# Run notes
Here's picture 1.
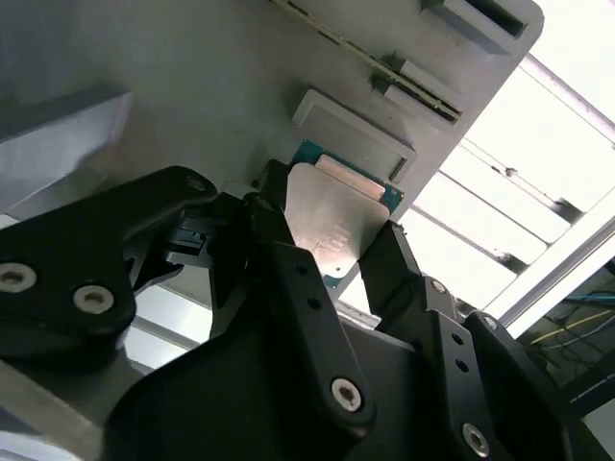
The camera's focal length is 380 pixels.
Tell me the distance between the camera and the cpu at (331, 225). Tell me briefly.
It's 144 mm away.
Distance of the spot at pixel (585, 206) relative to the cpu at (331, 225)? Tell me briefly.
Estimated: 153 mm.
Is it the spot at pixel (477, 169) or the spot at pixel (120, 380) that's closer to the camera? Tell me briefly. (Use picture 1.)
I'd say the spot at pixel (120, 380).
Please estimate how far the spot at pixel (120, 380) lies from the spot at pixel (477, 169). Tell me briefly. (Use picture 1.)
Roughly 185 mm.
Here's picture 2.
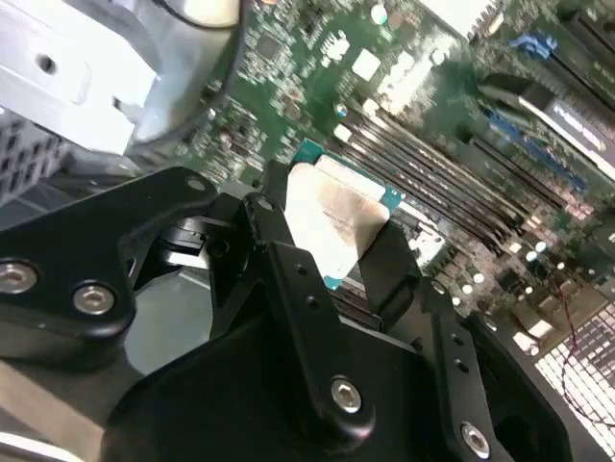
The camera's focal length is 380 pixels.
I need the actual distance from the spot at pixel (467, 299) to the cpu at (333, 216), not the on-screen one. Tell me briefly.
About 215 mm apart.
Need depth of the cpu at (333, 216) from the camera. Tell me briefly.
Close to 146 mm.
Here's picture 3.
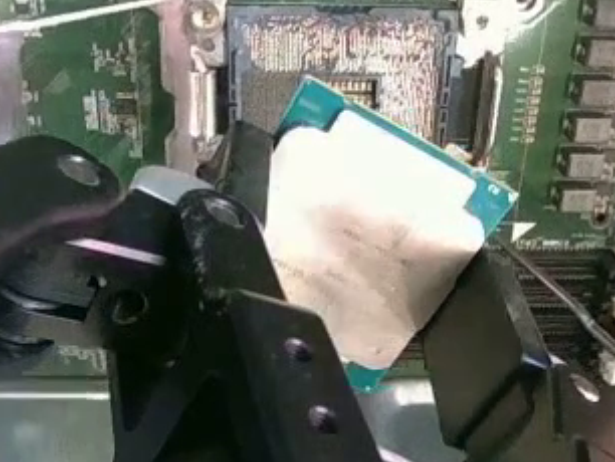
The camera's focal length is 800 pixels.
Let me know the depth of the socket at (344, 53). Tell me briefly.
211 mm.
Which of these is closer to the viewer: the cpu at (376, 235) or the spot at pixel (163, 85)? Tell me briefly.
The cpu at (376, 235) is closer.
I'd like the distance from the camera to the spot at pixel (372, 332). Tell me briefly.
Somewhere near 155 mm.
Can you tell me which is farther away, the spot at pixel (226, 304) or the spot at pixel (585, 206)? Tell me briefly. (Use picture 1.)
Farther: the spot at pixel (585, 206)
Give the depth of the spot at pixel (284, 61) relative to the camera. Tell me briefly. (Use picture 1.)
It's roughly 163 mm from the lens.
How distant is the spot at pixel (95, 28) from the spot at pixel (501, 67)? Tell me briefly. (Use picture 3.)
About 107 mm, straight-line.
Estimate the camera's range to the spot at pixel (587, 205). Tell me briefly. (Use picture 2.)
Somewhere near 273 mm.
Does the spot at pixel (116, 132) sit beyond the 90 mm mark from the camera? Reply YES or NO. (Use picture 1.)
YES
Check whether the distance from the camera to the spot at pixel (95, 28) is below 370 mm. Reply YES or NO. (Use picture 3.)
YES
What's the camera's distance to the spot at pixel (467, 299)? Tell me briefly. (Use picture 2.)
312 mm from the camera.
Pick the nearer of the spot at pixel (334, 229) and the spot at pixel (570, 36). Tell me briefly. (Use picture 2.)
The spot at pixel (334, 229).
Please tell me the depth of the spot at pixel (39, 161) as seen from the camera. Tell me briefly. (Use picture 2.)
Approximately 227 mm.
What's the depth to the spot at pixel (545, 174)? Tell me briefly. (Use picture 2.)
It's about 261 mm away.
